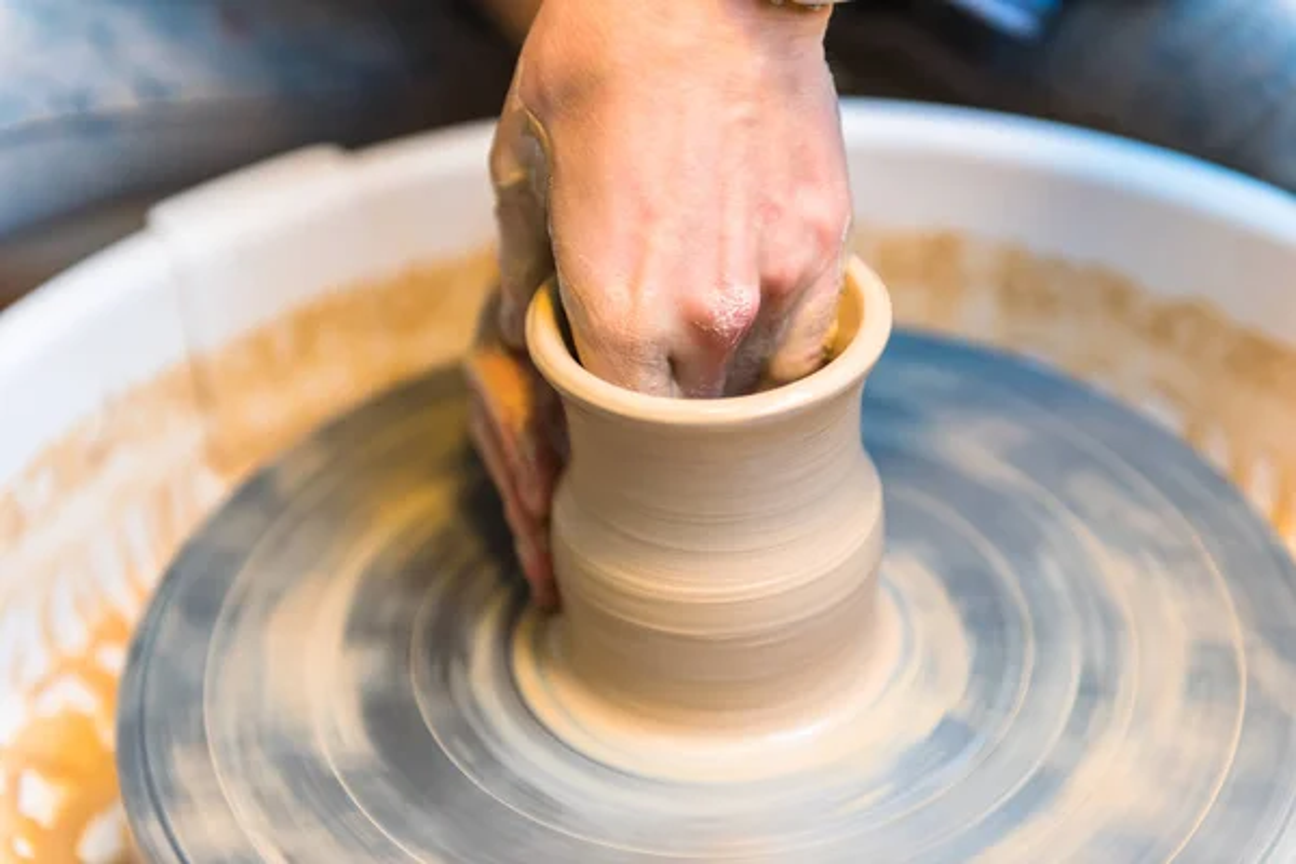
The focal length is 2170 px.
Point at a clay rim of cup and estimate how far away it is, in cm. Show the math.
Position in the image: (718, 409)
Edge pixels: (545, 379), (882, 348)
Apparent size = √((882 − 545)² + (379 − 348)²) = 338 px
True size ≈ 8.0 cm
Depth = focal length × true size ÷ apparent size = 2170 × 8.0 ÷ 338 = 51.4 cm
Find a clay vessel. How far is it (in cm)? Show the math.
Position in the image: (718, 532)
Edge pixels: (687, 726), (856, 260)
Apparent size = √((856 − 687)² + (726 − 260)²) = 496 px
True size ≈ 12.3 cm
Depth = focal length × true size ÷ apparent size = 2170 × 12.3 ÷ 496 = 53.8 cm
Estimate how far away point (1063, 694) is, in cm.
57.4
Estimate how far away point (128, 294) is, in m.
0.705
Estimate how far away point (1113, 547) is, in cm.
62.2
